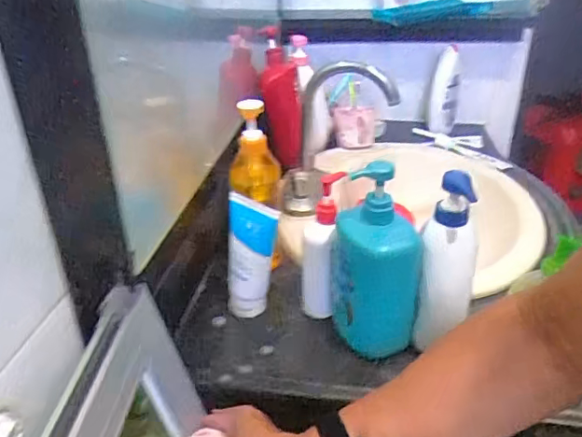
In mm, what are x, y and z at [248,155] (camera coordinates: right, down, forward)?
(-57, -84, 716)

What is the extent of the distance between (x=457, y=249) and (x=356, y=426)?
0.238 meters

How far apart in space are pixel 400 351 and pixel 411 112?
80.6 cm

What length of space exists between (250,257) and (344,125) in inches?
21.24

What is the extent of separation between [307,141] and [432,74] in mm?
375

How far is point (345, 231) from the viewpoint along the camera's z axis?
0.584m

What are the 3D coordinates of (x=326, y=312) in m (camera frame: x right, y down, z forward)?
(0.047, 0.124, 0.705)

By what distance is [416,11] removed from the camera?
113.4 cm

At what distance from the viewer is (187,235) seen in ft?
2.381

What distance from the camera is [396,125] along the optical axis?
1311mm

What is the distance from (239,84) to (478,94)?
1.939 ft

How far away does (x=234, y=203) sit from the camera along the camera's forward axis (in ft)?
2.150

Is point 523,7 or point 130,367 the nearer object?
point 130,367

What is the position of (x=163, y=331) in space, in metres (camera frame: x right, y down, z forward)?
(-0.121, 0.106, 0.507)

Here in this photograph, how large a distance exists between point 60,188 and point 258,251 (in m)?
0.255

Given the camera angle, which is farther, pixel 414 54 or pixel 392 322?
pixel 414 54

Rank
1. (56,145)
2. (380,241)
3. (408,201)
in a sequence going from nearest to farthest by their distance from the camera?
(56,145) → (380,241) → (408,201)

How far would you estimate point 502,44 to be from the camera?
1.227 m

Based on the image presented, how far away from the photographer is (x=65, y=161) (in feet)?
1.528

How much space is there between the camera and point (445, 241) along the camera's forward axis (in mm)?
578

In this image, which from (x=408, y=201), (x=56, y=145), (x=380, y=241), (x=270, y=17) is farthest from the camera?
(x=270, y=17)

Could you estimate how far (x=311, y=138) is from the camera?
1094mm

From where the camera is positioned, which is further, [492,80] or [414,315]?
[492,80]
